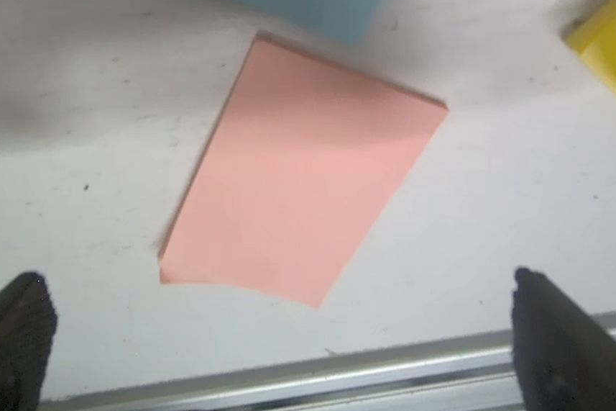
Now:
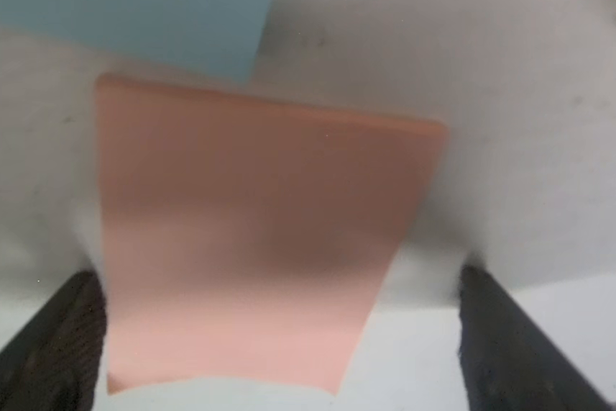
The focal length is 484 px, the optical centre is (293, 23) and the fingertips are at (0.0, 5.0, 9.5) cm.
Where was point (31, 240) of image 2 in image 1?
[154, 161]
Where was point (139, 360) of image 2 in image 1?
[185, 262]
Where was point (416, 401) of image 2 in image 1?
[396, 322]
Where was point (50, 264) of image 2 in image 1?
[161, 182]
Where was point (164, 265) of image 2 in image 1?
[237, 182]
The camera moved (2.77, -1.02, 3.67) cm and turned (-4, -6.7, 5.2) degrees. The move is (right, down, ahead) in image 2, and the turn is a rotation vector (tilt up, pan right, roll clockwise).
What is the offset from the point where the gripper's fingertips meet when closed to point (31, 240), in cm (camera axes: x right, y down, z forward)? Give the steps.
In image 1: (154, 161)
Lens distortion: small
Without the rotation = (154, 161) rotated by (4, 6.7, -5.2) degrees = (226, 131)
Disparity in x = 226 − 31 = 195 px
Pixels from centre = 226 − 293 = -67 px
Depth = (focal length × move right − pixels from centre × move ahead) ÷ disparity = (484 × 2.77 − (-67) × 3.67) ÷ 195 = (1340.68 − (-245.89)) ÷ 195 = 1586.57 ÷ 195 = 8.1 cm
Right of the camera ≈ -4.4 cm
Down from the camera ≈ 3.4 cm
From the fingertips = (right, down, depth) − fingertips = (-4.4, 3.4, 8.1) − (0.0, 5.0, 9.5) = (-4.4, -1.6, -1.4) cm
Would closing now pinch that exact spot? no
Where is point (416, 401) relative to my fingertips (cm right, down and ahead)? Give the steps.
In image 1: (396, 322)
Lens distortion: small
Without the rotation = (396, 322) rotated by (4, 6.7, -5.2) degrees = (477, 274)
Disparity in y = 274 − 401 = -127 px
Pixels from centre = 274 − 23 = 251 px
Depth = (focal length × move down − pixels from centre × move ahead) ÷ disparity = (484 × (-1.02) − 251 × 3.67) ÷ (-127) = (-493.68 − 921.17) ÷ (-127) = -1414.85 ÷ (-127) = 11.1 cm
Right of the camera ≈ 2.8 cm
Down from the camera ≈ 8.1 cm
From the fingertips = (right, down, depth) − fingertips = (2.8, 8.1, 11.1) − (0.0, 5.0, 9.5) = (2.8, 3.1, 1.6) cm
Would closing now pinch that exact spot? no
